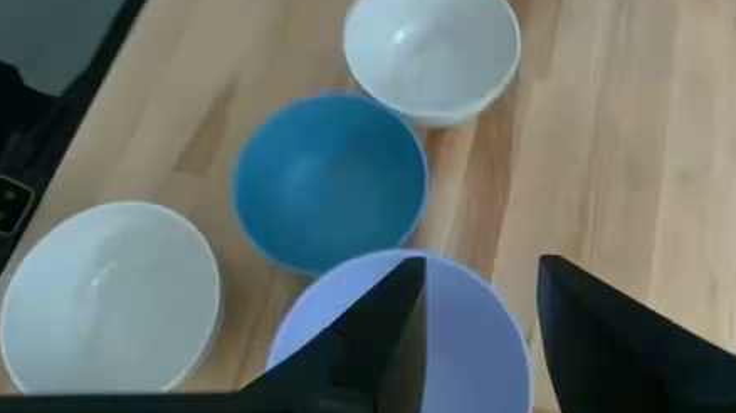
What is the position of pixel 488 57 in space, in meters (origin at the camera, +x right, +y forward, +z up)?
(0.113, 0.497, 0.140)

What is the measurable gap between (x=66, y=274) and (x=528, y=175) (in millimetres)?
384

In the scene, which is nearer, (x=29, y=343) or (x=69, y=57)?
(x=29, y=343)

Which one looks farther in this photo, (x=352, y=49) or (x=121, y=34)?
(x=121, y=34)

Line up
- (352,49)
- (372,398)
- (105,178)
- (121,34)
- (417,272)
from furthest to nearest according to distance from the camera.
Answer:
(121,34)
(105,178)
(352,49)
(417,272)
(372,398)

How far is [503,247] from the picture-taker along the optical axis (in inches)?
18.51

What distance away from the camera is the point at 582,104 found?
50.9cm

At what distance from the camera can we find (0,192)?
47.8cm

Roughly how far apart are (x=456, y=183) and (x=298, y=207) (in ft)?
0.465

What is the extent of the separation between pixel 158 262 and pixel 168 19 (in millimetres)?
273

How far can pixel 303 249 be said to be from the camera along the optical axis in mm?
450

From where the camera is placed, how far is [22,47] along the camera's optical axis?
1.647 meters

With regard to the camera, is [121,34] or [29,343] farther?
[121,34]

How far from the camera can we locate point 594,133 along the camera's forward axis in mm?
498

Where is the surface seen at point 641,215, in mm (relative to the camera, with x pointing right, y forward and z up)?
(248, 469, -9)

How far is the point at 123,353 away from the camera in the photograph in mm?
434

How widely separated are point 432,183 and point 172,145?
24.5cm

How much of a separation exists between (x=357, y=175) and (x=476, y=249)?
12.3 cm

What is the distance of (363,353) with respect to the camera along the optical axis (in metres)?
0.068

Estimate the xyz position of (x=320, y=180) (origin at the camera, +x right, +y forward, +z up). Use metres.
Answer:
(-0.040, 0.485, 0.023)

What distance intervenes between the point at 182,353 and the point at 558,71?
42.4 cm

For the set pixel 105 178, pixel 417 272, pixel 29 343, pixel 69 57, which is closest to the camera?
pixel 417 272

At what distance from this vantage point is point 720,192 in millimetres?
469
